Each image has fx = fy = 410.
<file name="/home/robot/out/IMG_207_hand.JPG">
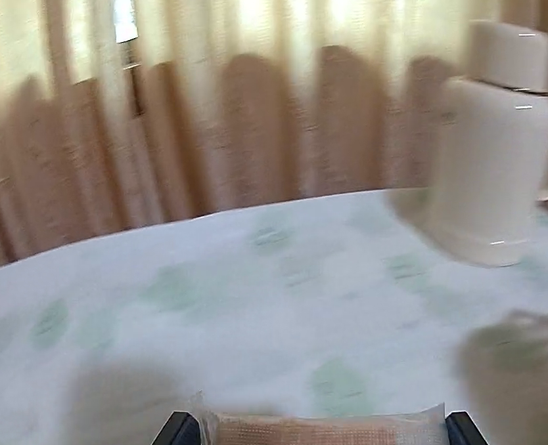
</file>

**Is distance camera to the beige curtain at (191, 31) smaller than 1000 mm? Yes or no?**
Yes.

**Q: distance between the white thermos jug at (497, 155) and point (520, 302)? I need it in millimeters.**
I'd say 140 mm.

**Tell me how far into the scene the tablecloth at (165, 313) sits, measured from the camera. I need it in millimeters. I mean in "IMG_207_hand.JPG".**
About 344 mm.

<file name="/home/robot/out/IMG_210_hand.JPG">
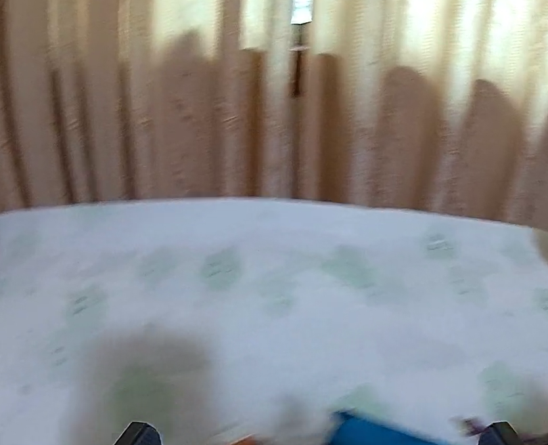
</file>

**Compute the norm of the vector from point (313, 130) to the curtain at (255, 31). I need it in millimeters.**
Just about 260 mm.

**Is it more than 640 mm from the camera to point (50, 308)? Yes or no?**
No.

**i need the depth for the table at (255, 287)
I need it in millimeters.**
Roughly 365 mm.

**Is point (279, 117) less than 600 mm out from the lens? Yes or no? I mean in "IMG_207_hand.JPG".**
No.

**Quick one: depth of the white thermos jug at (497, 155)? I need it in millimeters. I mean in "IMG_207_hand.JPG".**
329 mm.

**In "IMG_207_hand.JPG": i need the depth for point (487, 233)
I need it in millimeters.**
I'd say 364 mm.

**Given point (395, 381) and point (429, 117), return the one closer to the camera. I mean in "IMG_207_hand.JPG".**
Point (395, 381).

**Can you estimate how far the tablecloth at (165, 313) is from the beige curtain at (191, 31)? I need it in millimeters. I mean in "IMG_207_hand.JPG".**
Estimated: 537 mm.

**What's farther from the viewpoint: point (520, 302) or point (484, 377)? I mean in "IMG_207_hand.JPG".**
It's point (520, 302).

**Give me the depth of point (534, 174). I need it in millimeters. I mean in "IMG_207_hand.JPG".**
It's roughly 335 mm from the lens.

